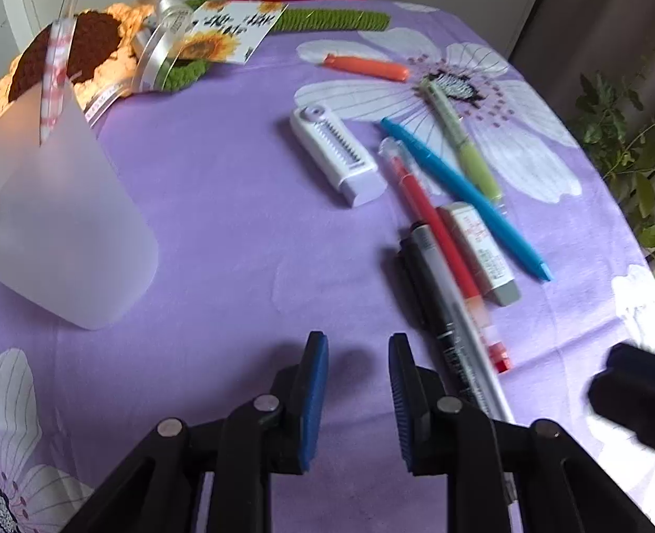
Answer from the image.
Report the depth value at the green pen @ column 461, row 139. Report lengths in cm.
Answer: The green pen @ column 461, row 139 sits about 18.8 cm away.
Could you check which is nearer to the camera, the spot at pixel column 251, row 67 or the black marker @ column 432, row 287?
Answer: That's the black marker @ column 432, row 287.
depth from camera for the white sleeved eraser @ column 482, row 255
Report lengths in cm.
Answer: Estimated at 14.7 cm.
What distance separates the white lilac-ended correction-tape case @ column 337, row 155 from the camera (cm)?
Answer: 16.5 cm, roughly.
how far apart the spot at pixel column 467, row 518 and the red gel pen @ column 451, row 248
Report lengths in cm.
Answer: Around 12.8 cm, point to point.
